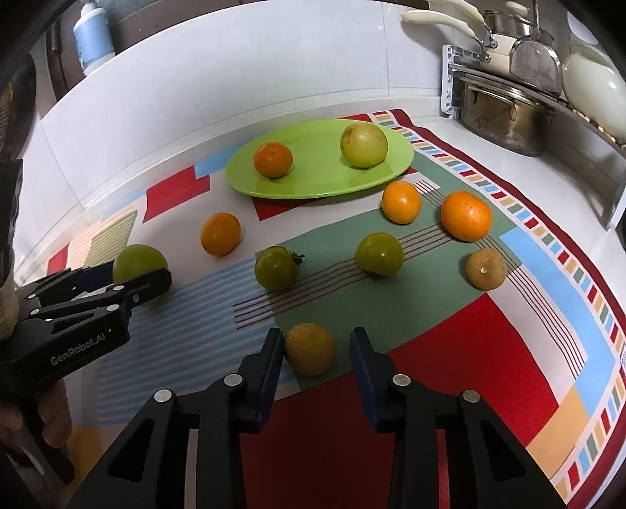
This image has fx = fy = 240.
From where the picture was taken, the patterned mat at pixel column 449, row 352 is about one hundred fourteen millimetres away.
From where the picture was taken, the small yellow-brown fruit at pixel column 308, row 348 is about one hundred seven millimetres away.
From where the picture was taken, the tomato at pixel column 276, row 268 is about one hundred forty-two millimetres away.
